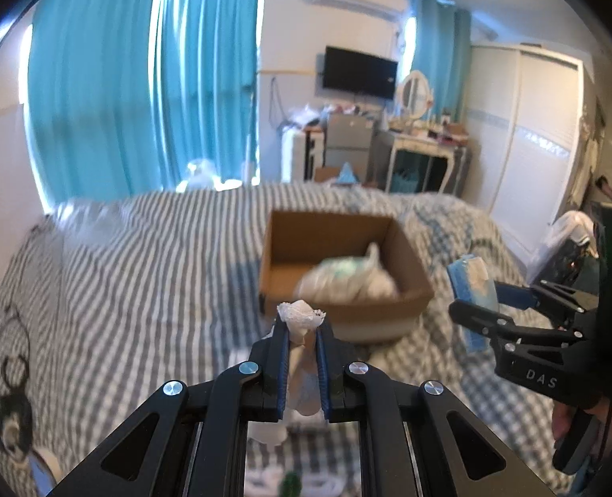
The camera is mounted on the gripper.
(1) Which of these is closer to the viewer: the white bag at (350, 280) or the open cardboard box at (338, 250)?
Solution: the white bag
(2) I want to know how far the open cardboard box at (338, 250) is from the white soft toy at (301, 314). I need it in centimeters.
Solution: 33.0 centimeters
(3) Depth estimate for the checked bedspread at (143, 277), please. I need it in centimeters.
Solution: 35.2 centimeters
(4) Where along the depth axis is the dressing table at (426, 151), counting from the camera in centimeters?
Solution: 186.6 centimeters
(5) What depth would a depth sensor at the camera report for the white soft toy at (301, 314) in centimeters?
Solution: 10.8 centimeters
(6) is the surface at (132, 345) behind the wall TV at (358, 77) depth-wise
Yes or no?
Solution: no
